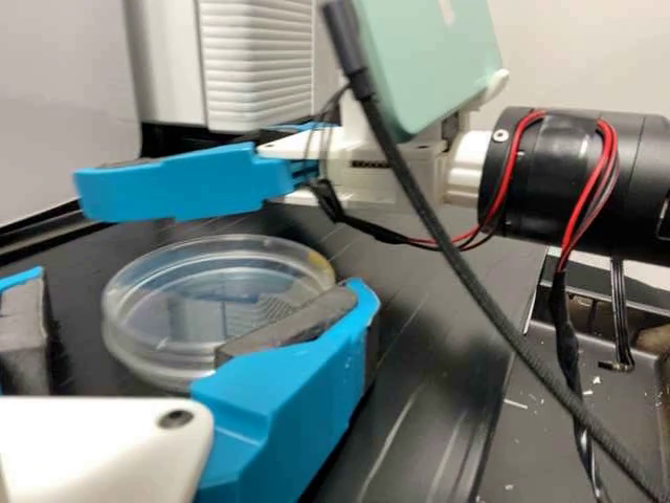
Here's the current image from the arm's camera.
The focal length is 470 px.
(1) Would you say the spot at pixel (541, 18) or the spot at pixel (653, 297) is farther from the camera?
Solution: the spot at pixel (541, 18)
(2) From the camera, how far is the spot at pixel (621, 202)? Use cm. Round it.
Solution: roughly 15 centimeters
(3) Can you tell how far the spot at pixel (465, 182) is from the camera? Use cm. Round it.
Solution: roughly 18 centimeters
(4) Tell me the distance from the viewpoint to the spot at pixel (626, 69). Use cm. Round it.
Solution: roughly 52 centimeters
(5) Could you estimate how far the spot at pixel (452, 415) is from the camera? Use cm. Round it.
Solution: roughly 15 centimeters
